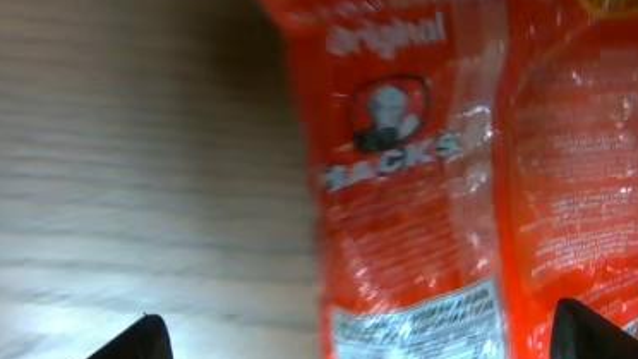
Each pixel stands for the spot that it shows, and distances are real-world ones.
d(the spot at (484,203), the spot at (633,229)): 4.7 cm
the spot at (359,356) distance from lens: 13.5 cm
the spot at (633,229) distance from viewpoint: 13.8 cm
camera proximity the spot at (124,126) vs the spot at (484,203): the spot at (484,203)
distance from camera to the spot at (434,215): 11.9 cm
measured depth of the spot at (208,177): 15.4 cm
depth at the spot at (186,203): 15.4 cm
